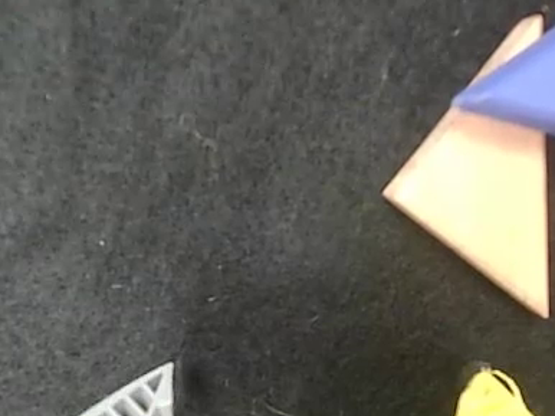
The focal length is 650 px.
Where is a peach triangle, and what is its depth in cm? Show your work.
Position in the image: (491, 192)
Edge pixels: (463, 256), (544, 150)
Size in the image = √((544 − 463)² + (256 − 150)²) = 133 px
Real size ≈ 2.2 cm
Distance = focal length × real size / size in the image = 650 × 2.2 / 133 = 10.8 cm
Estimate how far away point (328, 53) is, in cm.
11.1
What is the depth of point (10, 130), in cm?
11.6
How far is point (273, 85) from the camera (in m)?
0.113
